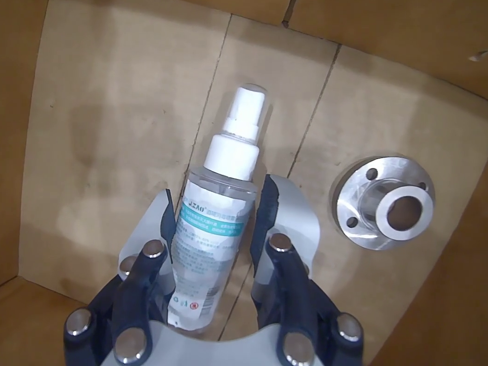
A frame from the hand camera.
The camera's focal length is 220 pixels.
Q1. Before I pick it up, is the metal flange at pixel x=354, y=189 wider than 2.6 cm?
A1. yes

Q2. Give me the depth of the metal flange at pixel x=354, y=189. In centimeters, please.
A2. Measured from the camera, the metal flange at pixel x=354, y=189 is 12.6 cm away.

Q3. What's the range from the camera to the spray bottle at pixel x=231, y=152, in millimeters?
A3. Seen from the camera, the spray bottle at pixel x=231, y=152 lies at a depth of 107 mm.

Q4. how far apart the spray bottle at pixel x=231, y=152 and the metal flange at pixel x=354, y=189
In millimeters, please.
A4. The spray bottle at pixel x=231, y=152 and the metal flange at pixel x=354, y=189 sit about 77 mm from each other.

